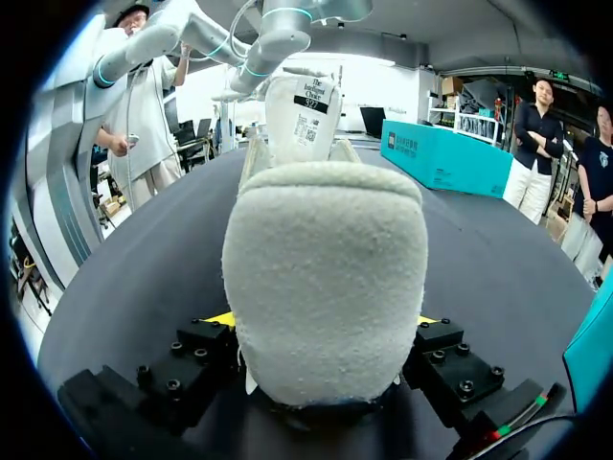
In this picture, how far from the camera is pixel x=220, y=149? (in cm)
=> approximately 193.4 centimetres
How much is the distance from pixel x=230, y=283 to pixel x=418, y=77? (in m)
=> approximately 5.328 metres
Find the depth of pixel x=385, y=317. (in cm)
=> approximately 5.4 centimetres
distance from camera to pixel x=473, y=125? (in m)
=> approximately 2.325 metres
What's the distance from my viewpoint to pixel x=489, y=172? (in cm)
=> approximately 36.6 centimetres
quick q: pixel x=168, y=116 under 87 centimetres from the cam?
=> no
